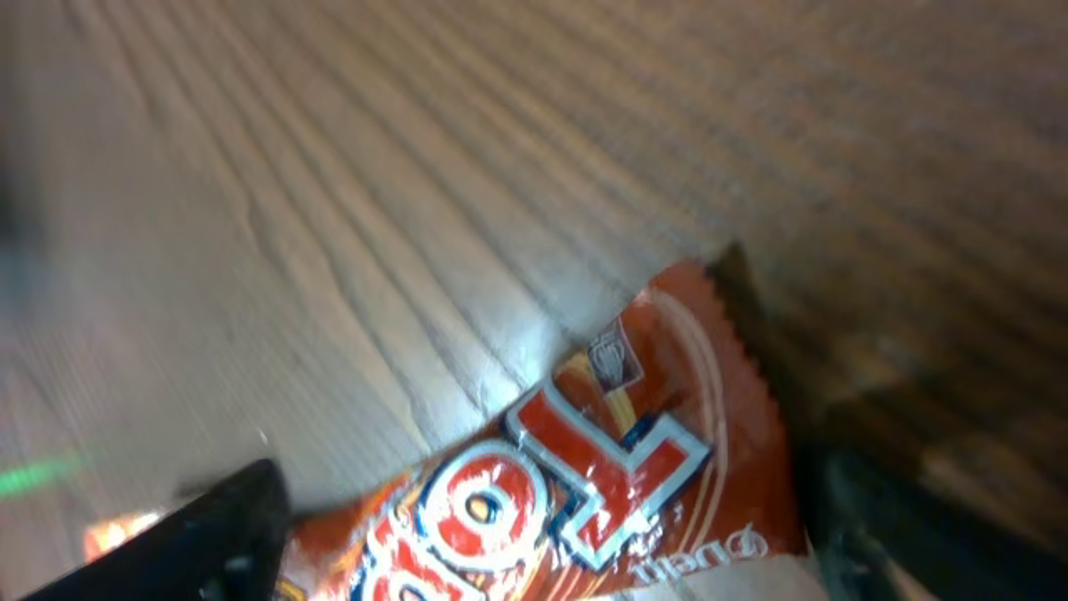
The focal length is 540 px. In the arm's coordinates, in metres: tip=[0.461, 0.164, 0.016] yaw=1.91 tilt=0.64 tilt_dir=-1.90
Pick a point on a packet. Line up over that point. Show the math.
Packet: pixel (618, 489)
Where the gripper would land: (533, 492)
Error right in the image: about 0.016 m
Error up in the image: about 0.003 m
Image right, in the arm's axes = (cos(yaw), sin(yaw)) = (cos(1.91), sin(1.91)) = (-0.333, 0.943)
Image up, in the arm's axes = (-sin(yaw), cos(yaw)) = (-0.943, -0.333)
Move = error right * image right + error up * image up = 0.016 * (-0.333, 0.943) + 0.003 * (-0.943, -0.333) = (-0.008, 0.014) m
New position = tip + move = (0.461, 0.164) + (-0.008, 0.014) = (0.453, 0.178) m
Distance to move = sqrt((-0.008)^2 + 0.014^2) = 0.016 m
Lined up already (within 0.02 m)? 0.016 < 0.02, so yes
